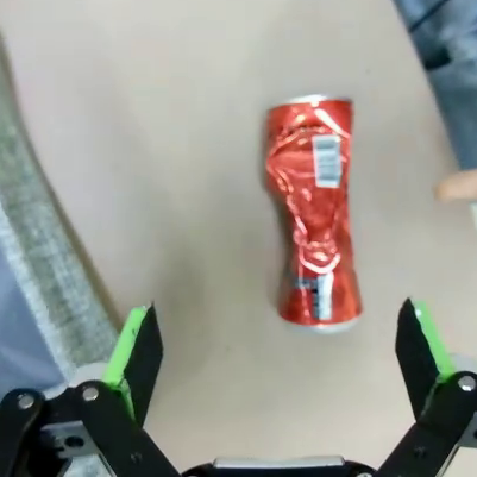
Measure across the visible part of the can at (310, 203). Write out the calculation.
Physical span ≈ 12.1 cm
Opposite edges: (306, 97), (316, 327)
Apparent span = √((316 − 306)² + (327 − 97)²) = 230 px
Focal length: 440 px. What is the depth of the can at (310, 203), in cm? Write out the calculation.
Distance = focal length × physical span / apparent span = 440 × 12.1 / 230 = 23.1 cm
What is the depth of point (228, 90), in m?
0.26
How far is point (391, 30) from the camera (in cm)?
28.8
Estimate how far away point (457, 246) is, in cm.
29.6
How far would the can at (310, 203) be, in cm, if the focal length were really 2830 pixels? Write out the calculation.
Distance = focal length × physical span / apparent span = 2830 × 12.1 / 230 = 148.9 cm
